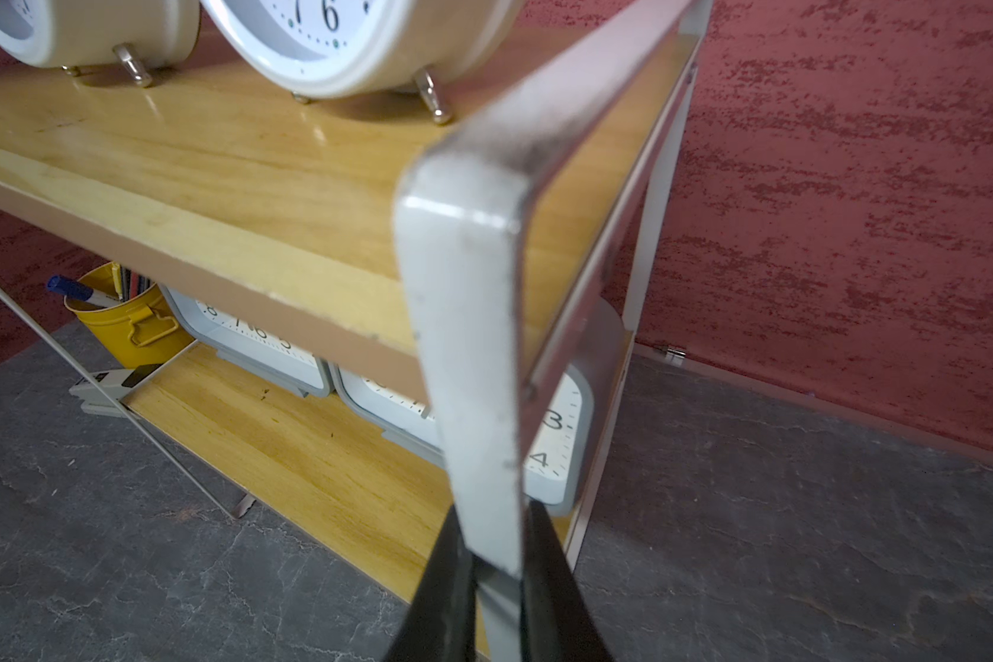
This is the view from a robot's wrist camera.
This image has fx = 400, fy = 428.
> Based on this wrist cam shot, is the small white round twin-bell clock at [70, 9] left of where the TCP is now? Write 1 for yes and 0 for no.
1
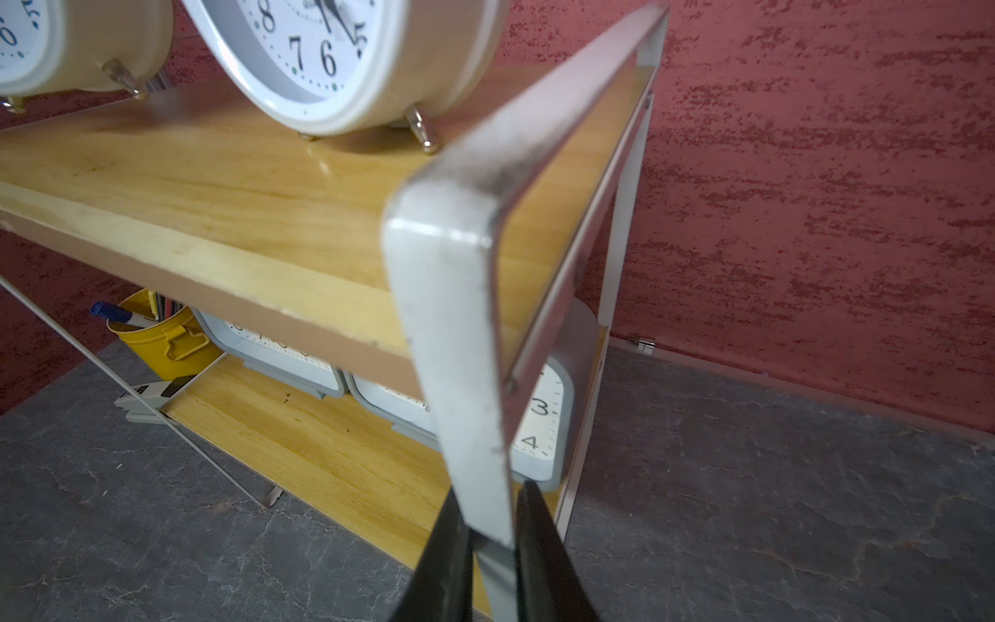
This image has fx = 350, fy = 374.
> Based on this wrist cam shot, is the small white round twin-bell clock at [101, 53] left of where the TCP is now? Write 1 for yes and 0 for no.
1
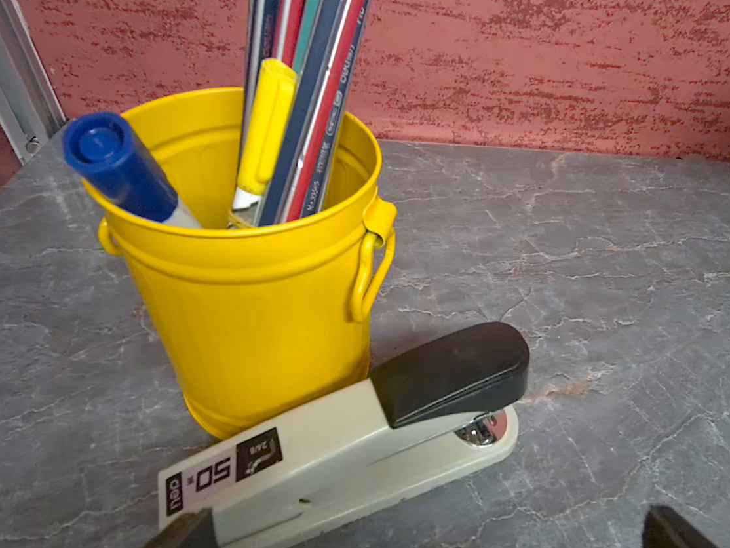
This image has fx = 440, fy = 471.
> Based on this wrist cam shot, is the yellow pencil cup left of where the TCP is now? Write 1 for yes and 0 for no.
1
